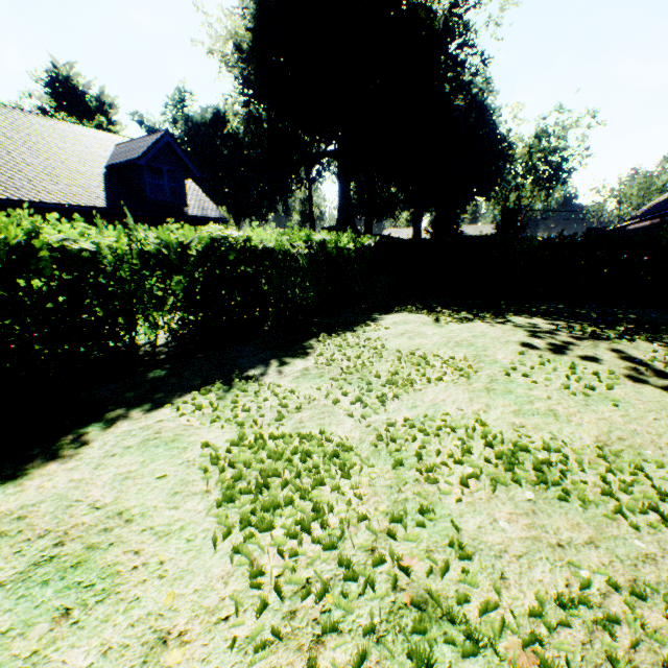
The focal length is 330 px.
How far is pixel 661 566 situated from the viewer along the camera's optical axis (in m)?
2.21

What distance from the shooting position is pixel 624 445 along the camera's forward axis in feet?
11.9

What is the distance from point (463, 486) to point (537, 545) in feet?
2.18

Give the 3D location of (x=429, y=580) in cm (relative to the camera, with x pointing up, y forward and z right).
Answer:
(-150, 203, 58)

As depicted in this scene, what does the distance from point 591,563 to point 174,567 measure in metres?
2.69

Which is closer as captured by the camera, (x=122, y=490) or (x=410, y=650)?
(x=410, y=650)

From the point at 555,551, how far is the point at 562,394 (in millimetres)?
3121

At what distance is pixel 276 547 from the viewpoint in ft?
7.36

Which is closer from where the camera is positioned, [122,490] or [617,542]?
[617,542]

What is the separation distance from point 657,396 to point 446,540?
460 centimetres

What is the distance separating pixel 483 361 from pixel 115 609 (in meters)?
5.76

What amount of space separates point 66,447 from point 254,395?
6.82ft

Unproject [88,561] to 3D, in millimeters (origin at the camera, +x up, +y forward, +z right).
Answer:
(-1439, 2117, -1558)

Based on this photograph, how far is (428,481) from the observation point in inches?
116

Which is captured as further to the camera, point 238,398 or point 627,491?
point 238,398

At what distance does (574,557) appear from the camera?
2.23 m

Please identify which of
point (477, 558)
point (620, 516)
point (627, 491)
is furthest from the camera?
point (627, 491)

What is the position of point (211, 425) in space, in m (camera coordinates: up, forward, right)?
(-1.06, 3.87, -1.42)

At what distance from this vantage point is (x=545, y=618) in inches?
71.2

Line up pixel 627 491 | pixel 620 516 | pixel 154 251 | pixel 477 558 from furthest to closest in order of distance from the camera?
pixel 154 251
pixel 627 491
pixel 620 516
pixel 477 558

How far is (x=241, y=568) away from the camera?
2.08 meters

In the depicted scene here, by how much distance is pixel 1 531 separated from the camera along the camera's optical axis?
2.33 m

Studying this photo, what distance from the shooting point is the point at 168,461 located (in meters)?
3.10
